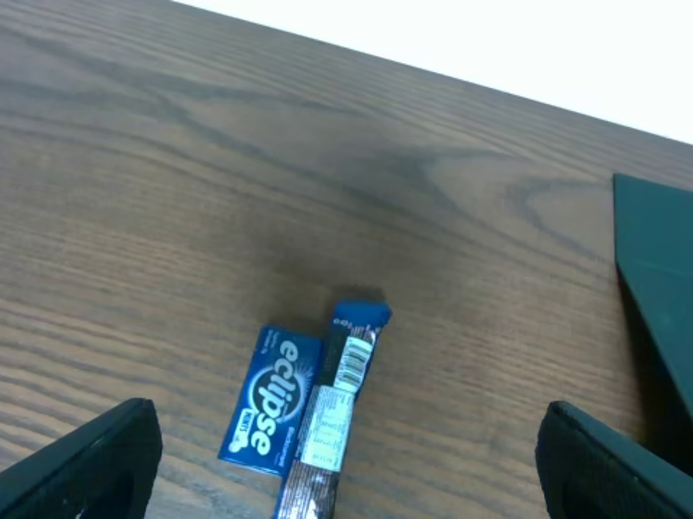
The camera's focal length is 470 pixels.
**distance from camera to the surface at (657, 23)?
(1) 0.323 metres
(2) 0.628 metres**
1

**distance from camera to the surface at (376, 88)?
(1) 0.120 metres
(2) 0.213 metres
(3) 0.676 metres
(4) 0.380 metres**
4

**distance from camera to the surface at (456, 126)?
(1) 1.191 metres
(2) 2.123 metres
(3) 0.668 metres
(4) 0.375 metres**
4

**distance from camera to the surface at (289, 340)?
(1) 1.031 metres
(2) 0.424 metres
(3) 0.661 metres
(4) 0.272 metres**
4

**distance from camera to the surface at (442, 389)?
(1) 0.167 metres
(2) 0.294 metres
(3) 0.095 metres**
2

**distance from camera to the surface at (579, 489)?
(1) 0.639 metres
(2) 0.319 metres
(3) 0.160 metres
(4) 0.080 metres**
4

**From where this photo was taken, how far away is the surface at (305, 316)?
(1) 0.301 metres
(2) 0.188 metres**
1

